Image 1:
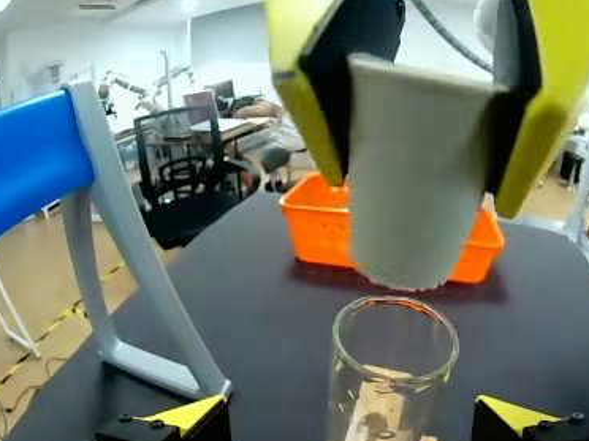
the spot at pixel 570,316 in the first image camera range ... 31 cm
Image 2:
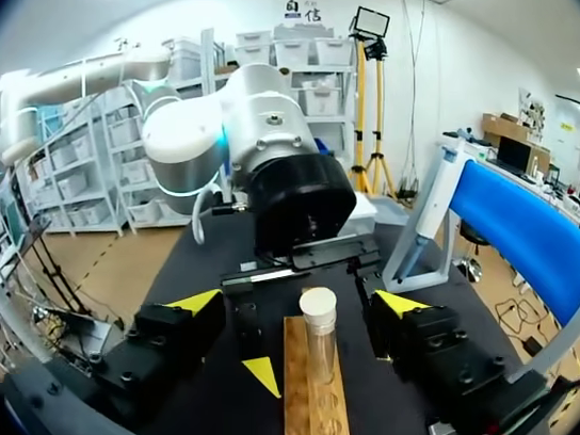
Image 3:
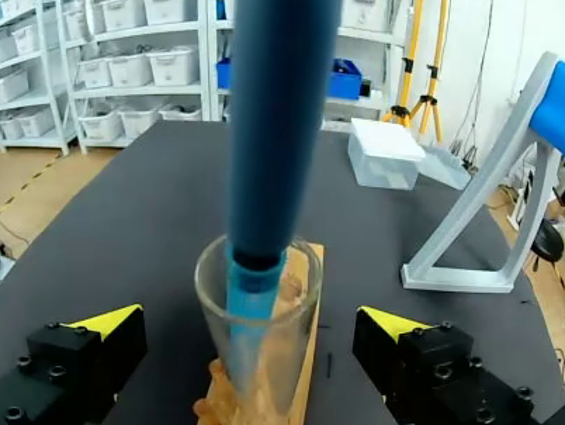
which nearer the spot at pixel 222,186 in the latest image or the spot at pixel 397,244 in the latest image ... the spot at pixel 397,244 in the latest image
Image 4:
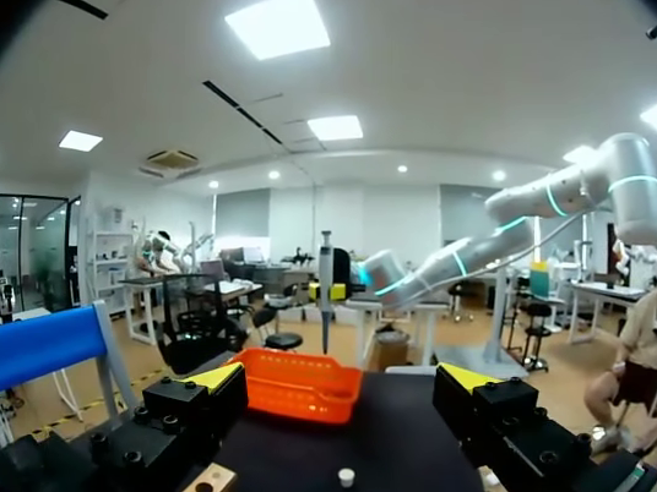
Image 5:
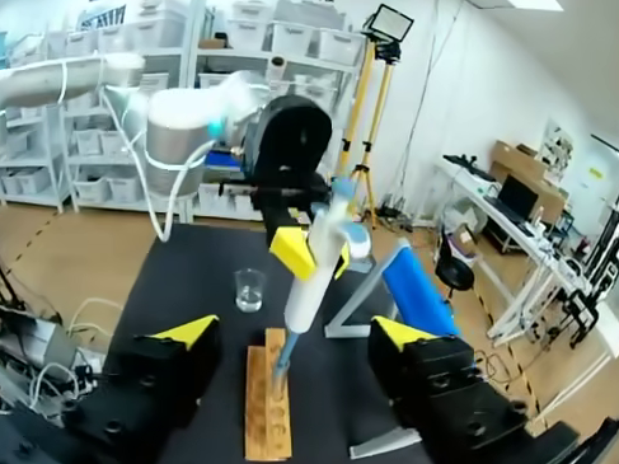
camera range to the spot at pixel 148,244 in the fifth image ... 175 cm
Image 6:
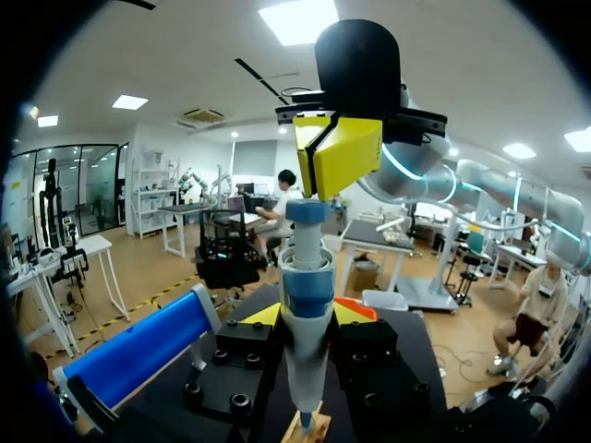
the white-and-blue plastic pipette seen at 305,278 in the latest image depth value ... 8 cm
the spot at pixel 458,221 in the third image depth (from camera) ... 25 cm
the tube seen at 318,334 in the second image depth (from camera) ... 13 cm
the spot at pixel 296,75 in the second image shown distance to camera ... 167 cm
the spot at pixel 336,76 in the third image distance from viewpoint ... 151 cm
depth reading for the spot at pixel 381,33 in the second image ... 116 cm
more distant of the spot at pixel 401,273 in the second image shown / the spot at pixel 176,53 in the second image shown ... the spot at pixel 176,53 in the second image shown
